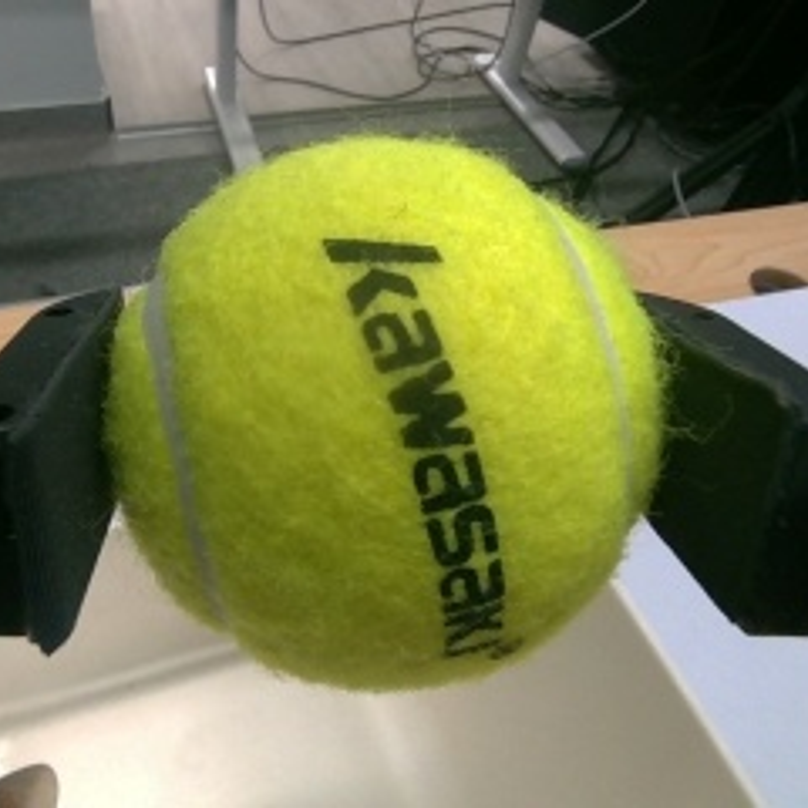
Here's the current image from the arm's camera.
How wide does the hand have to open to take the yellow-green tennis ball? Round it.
~0.07 metres
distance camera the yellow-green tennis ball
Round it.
~0.08 metres
